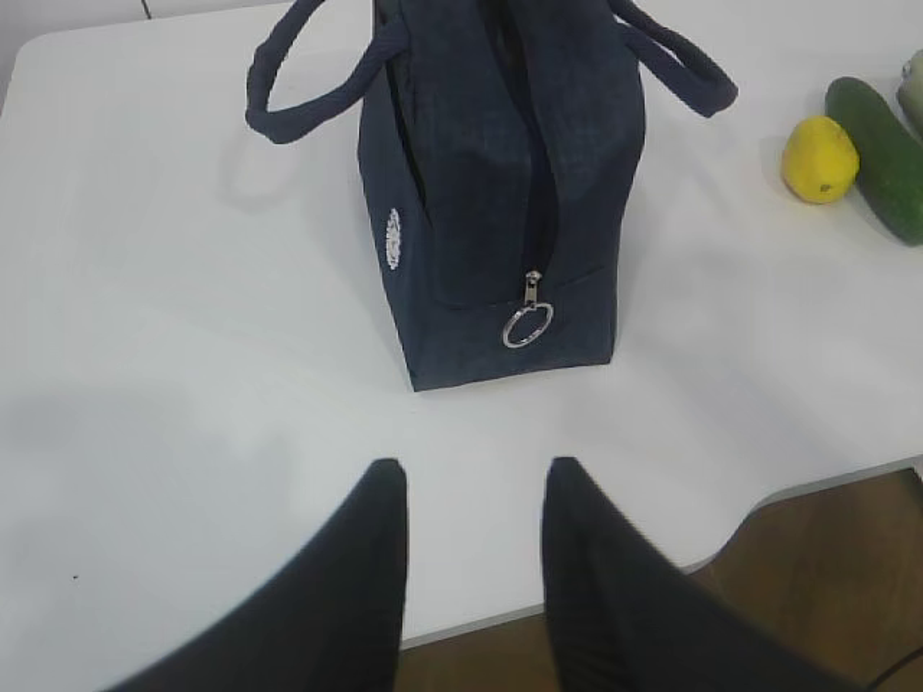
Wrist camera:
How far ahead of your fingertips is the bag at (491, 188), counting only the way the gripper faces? That'd be 0.205m.
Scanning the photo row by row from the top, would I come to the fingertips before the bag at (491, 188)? No.
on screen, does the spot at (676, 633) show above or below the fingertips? The spot at (676, 633) appears below the fingertips in the photo.
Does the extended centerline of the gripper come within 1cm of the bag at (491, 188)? No
